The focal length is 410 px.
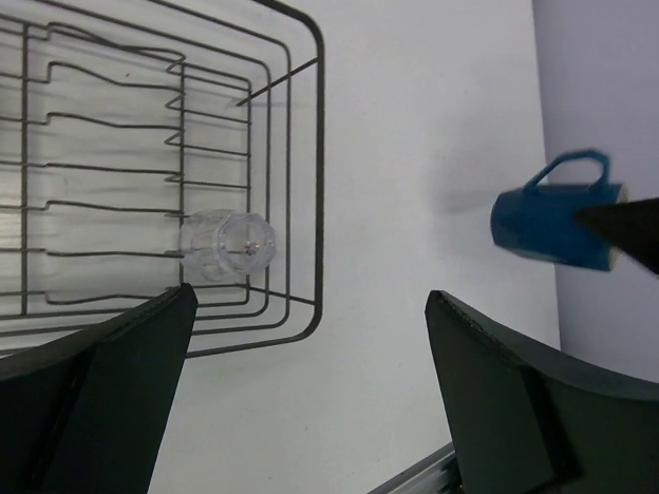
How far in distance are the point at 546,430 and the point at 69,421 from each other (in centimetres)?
8.7

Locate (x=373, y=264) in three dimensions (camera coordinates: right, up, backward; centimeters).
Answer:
(5.3, -2.1, -49.9)

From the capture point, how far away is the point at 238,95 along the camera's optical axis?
0.402m

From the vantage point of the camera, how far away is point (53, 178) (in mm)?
314

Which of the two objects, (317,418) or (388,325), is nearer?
(317,418)

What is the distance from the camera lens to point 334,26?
1.539 feet

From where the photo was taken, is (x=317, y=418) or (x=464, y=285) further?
(x=464, y=285)

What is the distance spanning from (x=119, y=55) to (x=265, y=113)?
0.137 meters

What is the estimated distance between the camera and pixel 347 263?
1.564 ft

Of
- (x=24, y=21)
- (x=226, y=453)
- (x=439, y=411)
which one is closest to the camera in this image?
(x=24, y=21)

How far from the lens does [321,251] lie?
1.068 ft

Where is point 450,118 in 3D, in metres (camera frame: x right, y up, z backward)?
(0.171, 0.181, -0.584)

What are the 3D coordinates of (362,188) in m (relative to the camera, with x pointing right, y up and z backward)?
(0.039, 0.069, -0.491)

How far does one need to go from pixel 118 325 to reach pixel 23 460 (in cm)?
3.9

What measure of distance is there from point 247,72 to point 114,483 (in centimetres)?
38.9

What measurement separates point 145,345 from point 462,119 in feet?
1.916

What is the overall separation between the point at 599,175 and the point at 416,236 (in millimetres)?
403

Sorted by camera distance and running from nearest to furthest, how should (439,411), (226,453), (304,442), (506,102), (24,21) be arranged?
(24,21)
(226,453)
(304,442)
(439,411)
(506,102)

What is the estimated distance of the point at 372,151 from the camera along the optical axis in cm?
50.0

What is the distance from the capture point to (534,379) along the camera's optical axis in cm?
7.5

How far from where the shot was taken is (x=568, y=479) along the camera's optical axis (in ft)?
0.218

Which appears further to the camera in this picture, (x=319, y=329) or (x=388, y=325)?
(x=388, y=325)

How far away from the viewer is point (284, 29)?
0.433 meters
